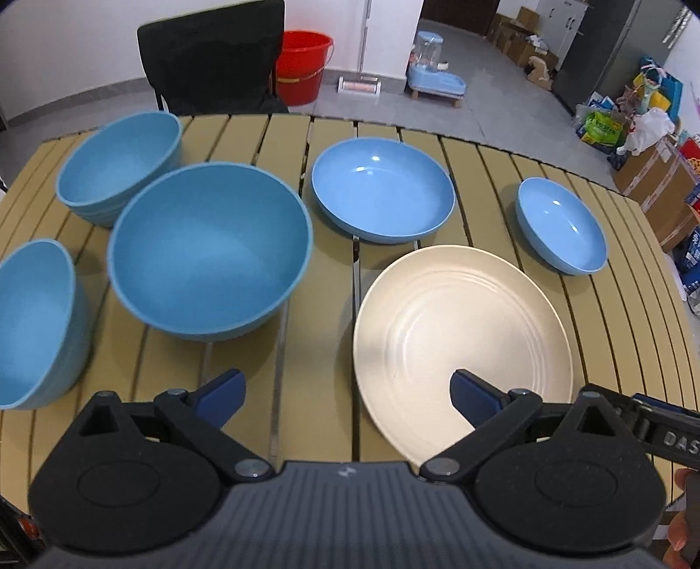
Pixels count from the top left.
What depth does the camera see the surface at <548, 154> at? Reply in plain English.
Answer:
Roughly 4.6 feet.
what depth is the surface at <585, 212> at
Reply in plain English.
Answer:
Estimated at 1.2 feet.
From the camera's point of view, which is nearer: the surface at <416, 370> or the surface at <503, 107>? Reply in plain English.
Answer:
That would be the surface at <416, 370>.
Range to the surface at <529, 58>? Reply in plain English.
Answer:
The surface at <529, 58> sits about 7.1 feet away.
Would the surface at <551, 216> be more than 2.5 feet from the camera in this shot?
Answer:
Nope.
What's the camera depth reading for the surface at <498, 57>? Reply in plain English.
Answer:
It's 7.4 feet away.
